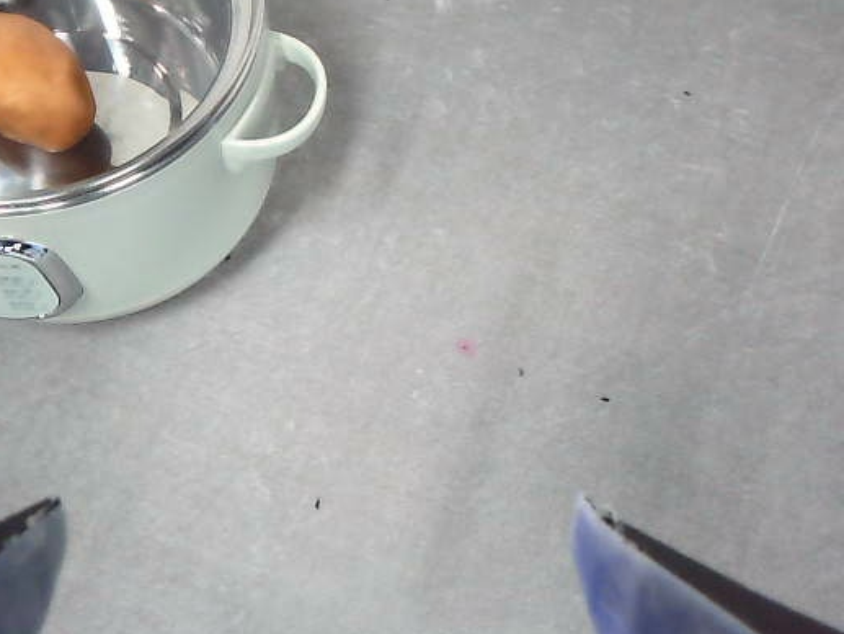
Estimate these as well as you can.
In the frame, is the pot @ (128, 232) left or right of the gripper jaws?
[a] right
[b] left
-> b
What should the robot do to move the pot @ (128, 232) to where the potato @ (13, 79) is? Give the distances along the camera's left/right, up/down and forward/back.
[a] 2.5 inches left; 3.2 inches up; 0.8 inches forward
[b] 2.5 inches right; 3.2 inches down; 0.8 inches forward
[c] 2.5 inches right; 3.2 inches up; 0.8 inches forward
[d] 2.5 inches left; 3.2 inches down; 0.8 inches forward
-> a
